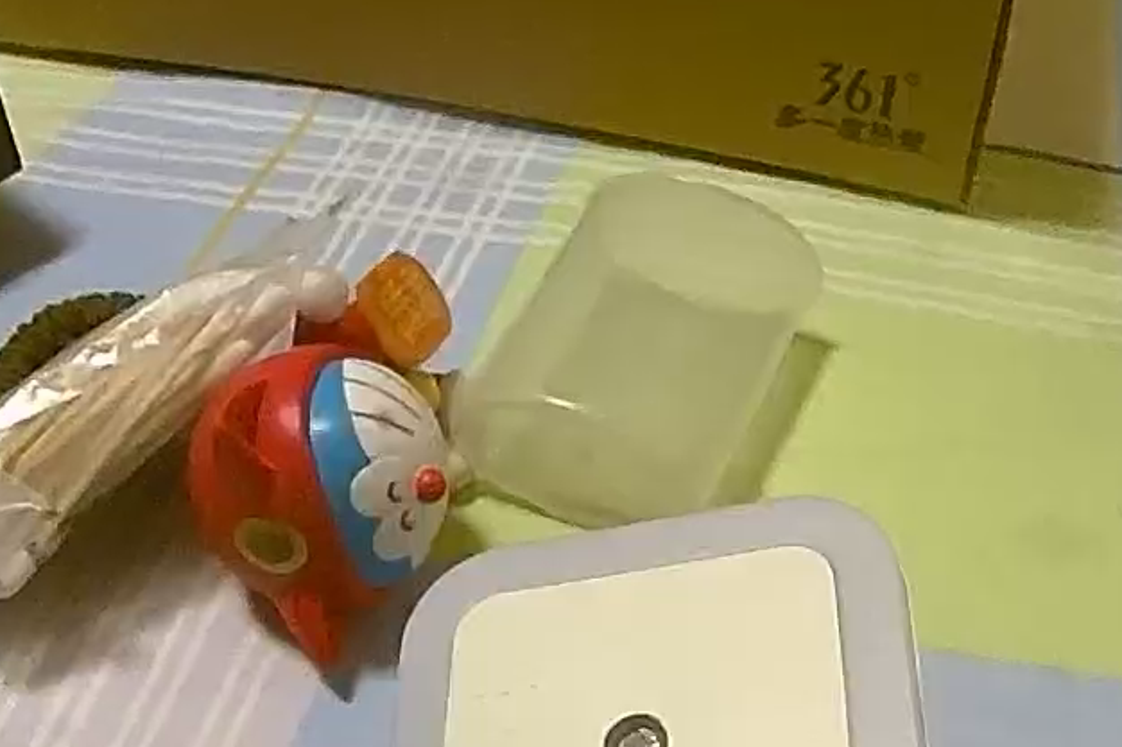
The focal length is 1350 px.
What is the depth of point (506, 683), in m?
0.139
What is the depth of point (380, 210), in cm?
31.8
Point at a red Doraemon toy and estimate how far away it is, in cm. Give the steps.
Pixel: (316, 468)
Opposite edges: (269, 356), (435, 537)
Apparent size = √((435 - 269)² + (537 - 356)²) = 246 px
Physical size ≈ 4.0 cm
Distance = focal length · physical size / apparent size = 1350 · 4.0 / 246 = 22.0 cm
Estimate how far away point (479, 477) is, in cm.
25.4
